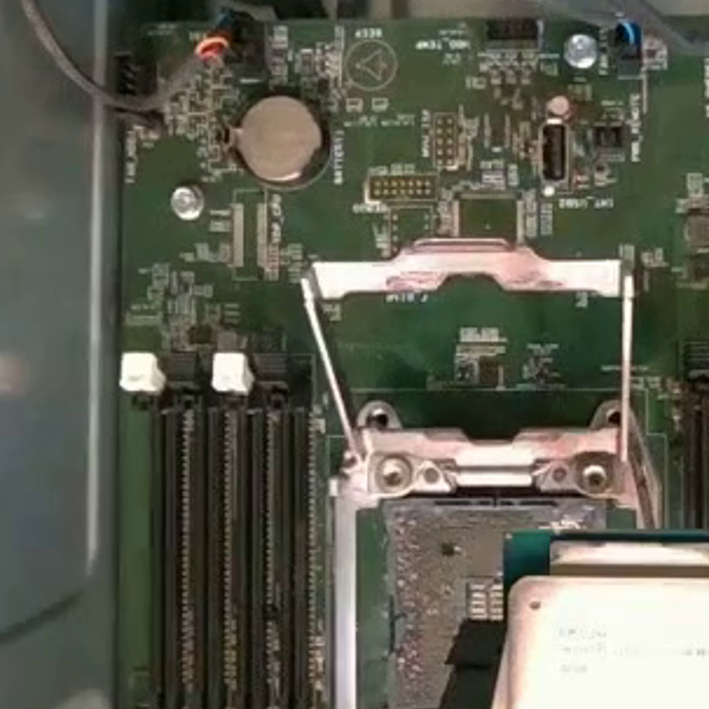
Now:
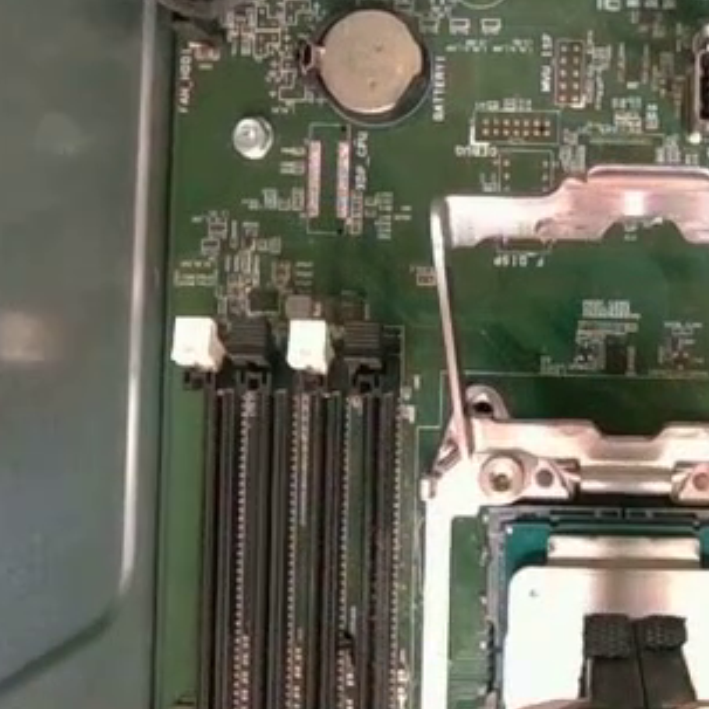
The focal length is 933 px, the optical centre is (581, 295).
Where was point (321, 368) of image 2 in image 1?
[242, 390]
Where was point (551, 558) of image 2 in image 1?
[437, 540]
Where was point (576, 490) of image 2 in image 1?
[456, 484]
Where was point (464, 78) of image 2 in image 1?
[358, 148]
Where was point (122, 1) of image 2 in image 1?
[75, 98]
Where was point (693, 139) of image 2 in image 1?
[547, 192]
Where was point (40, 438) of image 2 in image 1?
[14, 452]
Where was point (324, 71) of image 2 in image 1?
[241, 148]
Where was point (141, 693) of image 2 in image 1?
[106, 660]
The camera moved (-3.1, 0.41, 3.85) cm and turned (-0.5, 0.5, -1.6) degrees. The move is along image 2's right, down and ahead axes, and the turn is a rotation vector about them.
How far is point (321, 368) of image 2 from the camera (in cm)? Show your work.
Same point in image 1: (242, 390)
Lens distortion: small
Corrected for the turn = (242, 390) rotated by (0.5, -0.5, 1.6) degrees = (231, 372)
Disparity in x = 231 - 321 = -90 px
Pixels from centre = 231 - 581 = -350 px
Depth = (focal length · move right - pixels from centre · move ahead) / disparity = (933 · (-3.1) - (-350) · 3.85) / (-90) = (-2892.3 - (-1347.5)) / (-90) = -1544.8 / (-90) = 17.2 cm
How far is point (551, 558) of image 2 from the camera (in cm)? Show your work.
Same point in image 1: (437, 540)
Lens distortion: small
Corrected for the turn = (437, 540) rotated by (0.5, -0.5, 1.6) degrees = (422, 527)
Disparity in x = 422 - 551 = -129 px
Pixels from centre = 422 - 581 = -159 px
Depth = (focal length · move right - pixels from centre · move ahead) / disparity = (933 · (-3.1) - (-159) · 3.85) / (-129) = (-2892.3 - (-612.15)) / (-129) = -2280.15 / (-129) = 17.7 cm
